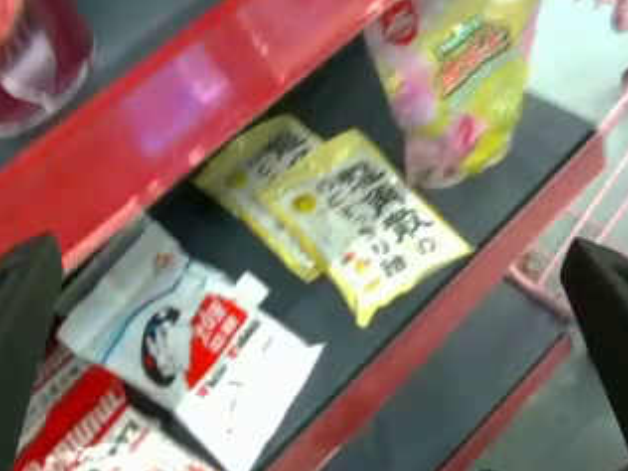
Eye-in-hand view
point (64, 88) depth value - 208 millimetres
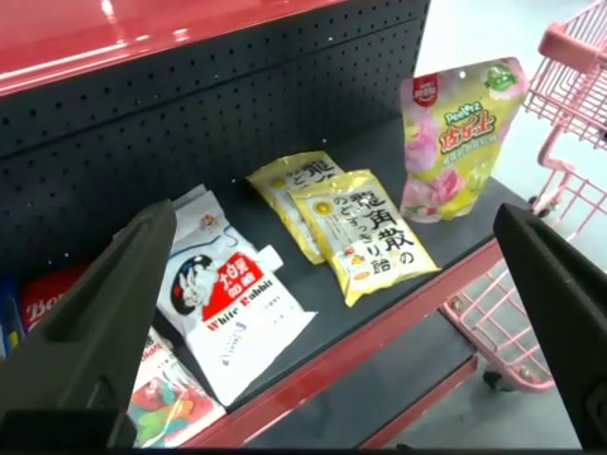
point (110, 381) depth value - 84 millimetres
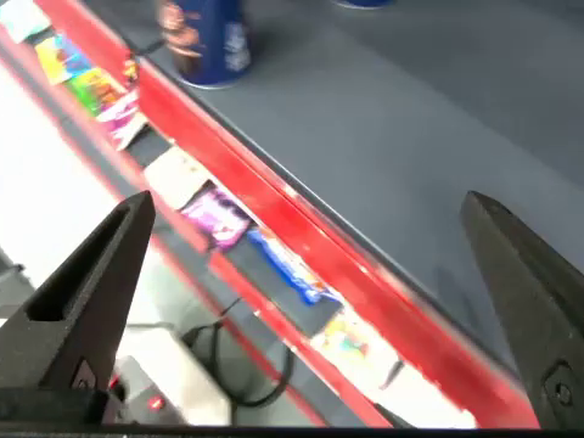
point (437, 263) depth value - 251 millimetres
